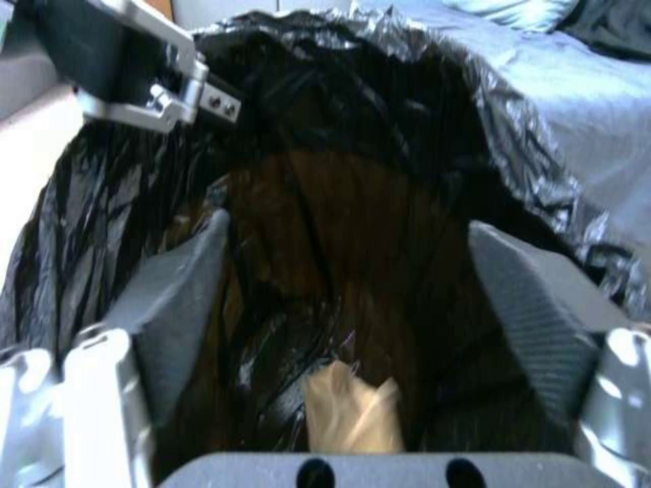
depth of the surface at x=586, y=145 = 49 centimeters.
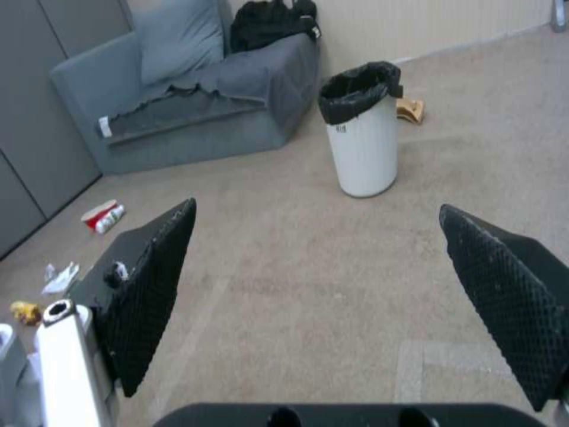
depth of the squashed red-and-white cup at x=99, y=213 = 142 centimeters.
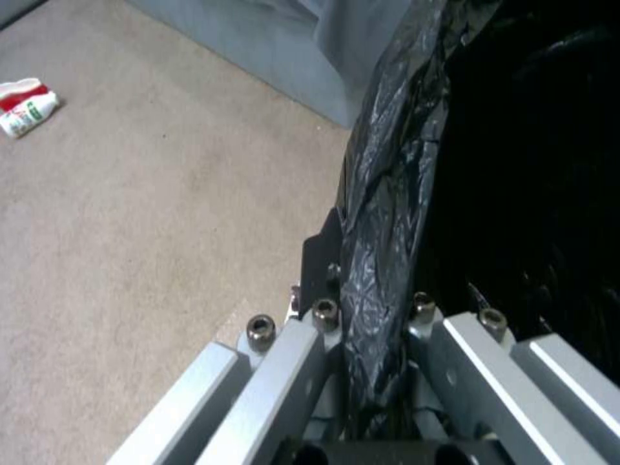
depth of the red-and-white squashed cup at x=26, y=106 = 84 centimeters.
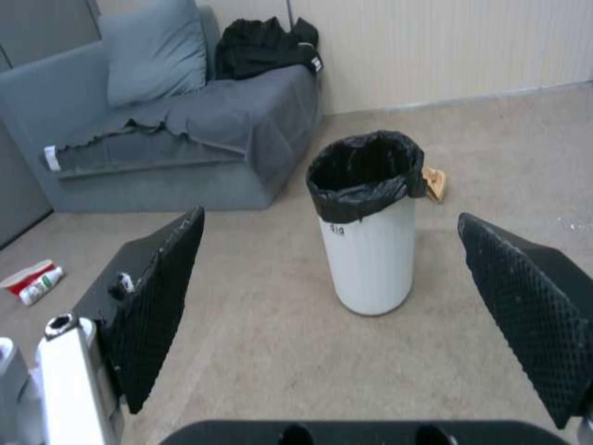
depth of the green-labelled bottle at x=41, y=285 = 112 centimeters.
